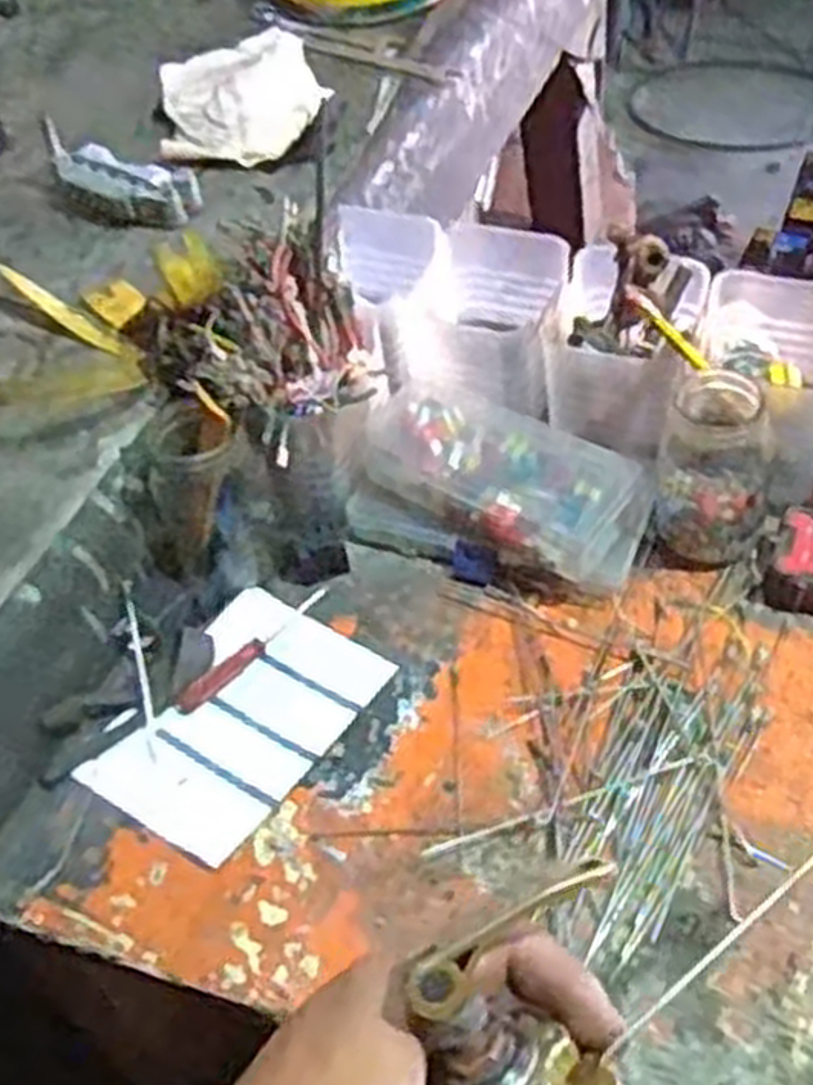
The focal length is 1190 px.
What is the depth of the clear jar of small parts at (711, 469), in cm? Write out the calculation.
Endpoints: (720, 369), (705, 568)
Actual size ~ 11.3 cm
Size in pixels = sqrt((720 - 705)**2 + (568 - 369)**2) = 200 px
Depth = focal length * actual size / size in pixels = 1190 * 11.3 / 200 = 67.2 cm
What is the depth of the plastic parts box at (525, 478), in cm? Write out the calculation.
Endpoints: (366, 426), (641, 539)
Actual size ~ 17.5 cm
Size in pixels = sqrt((641 - 366)**2 + (539 - 426)**2) = 297 px
Depth = focal length * actual size / size in pixels = 1190 * 17.5 / 297 = 70.1 cm
